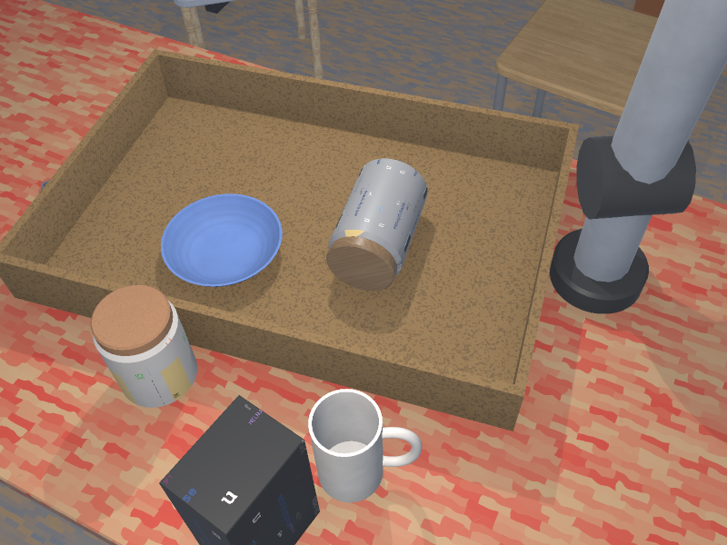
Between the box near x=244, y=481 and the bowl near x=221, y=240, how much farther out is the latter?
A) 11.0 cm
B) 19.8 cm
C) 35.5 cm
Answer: C
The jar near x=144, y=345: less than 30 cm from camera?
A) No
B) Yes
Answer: A
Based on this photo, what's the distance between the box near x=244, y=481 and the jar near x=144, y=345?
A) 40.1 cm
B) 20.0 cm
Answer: B
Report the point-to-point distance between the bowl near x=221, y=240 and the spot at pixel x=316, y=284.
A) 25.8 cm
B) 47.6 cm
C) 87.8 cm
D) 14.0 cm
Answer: D
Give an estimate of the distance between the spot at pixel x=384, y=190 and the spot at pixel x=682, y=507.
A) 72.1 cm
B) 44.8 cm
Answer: B
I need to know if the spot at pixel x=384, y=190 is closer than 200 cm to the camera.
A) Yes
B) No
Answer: A
